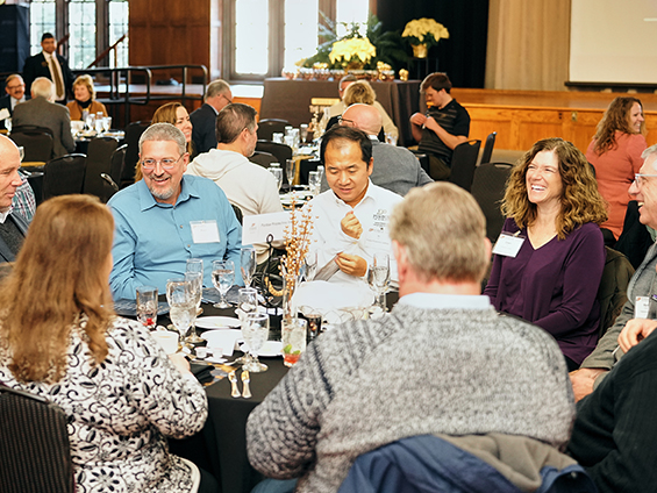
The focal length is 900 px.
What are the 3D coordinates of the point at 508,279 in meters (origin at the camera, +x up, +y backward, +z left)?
(-0.13, -3.59, -0.70)

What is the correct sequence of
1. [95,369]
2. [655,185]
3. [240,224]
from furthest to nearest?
[240,224] > [655,185] > [95,369]

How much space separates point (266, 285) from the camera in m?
3.40

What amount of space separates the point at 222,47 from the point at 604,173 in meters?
11.5

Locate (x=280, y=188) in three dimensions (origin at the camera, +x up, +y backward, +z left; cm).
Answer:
(42, -654, 35)

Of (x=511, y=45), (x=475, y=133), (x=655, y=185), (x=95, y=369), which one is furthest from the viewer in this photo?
(x=511, y=45)

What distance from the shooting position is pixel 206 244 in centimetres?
378

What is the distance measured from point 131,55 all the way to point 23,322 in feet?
50.7

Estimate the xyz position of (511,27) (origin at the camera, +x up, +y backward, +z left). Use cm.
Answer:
(336, -1401, -279)

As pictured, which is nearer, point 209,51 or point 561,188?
point 561,188

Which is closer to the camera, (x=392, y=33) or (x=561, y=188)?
(x=561, y=188)

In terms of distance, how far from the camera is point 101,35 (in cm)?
1706

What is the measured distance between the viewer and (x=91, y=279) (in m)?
2.04

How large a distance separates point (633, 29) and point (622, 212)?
24.3 feet

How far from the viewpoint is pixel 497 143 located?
38.0ft

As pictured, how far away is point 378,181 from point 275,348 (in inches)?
118

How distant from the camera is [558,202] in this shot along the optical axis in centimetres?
350

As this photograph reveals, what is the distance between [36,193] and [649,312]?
4.77 metres

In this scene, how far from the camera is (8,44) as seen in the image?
54.2 ft

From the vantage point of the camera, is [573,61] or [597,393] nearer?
[597,393]

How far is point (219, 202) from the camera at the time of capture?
12.9 feet

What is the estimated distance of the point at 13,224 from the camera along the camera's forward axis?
353cm

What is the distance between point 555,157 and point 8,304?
2.19 meters
